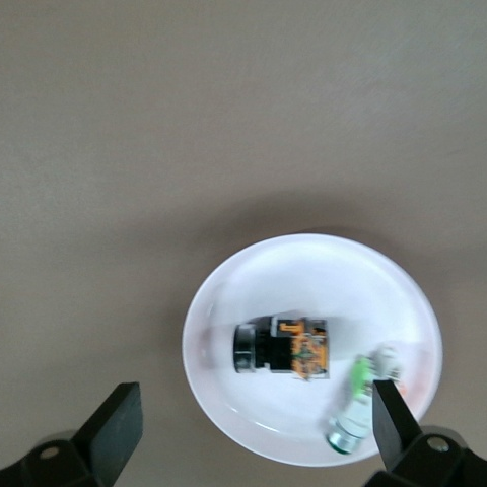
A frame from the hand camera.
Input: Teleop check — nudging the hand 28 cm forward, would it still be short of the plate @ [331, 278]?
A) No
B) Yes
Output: A)
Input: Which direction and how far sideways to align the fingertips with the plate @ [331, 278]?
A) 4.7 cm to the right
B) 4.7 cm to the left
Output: A)
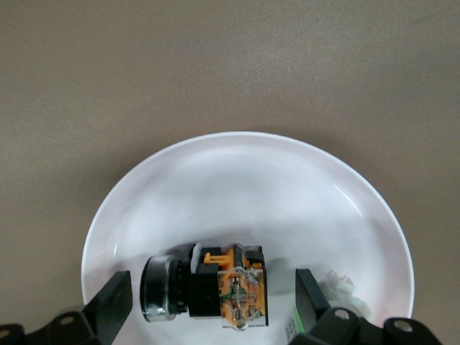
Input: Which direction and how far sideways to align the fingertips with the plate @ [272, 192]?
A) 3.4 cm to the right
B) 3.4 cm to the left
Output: A)
